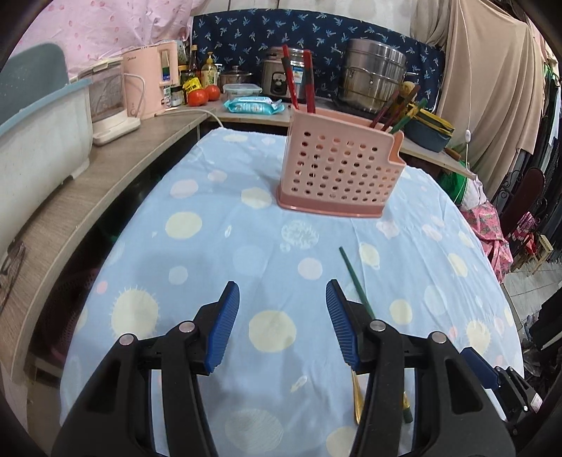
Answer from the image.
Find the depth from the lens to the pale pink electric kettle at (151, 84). 44.5 cm
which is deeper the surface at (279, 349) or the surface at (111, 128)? the surface at (111, 128)
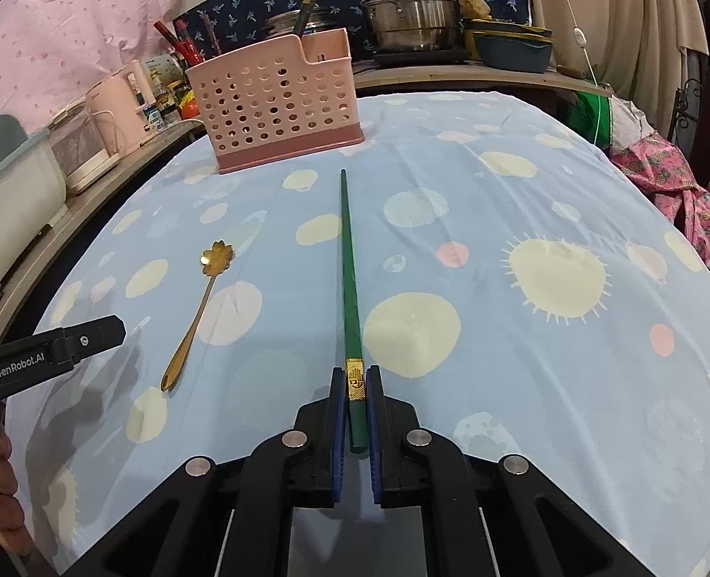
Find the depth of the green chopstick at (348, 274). 16.8 cm
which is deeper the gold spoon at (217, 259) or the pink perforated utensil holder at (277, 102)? the pink perforated utensil holder
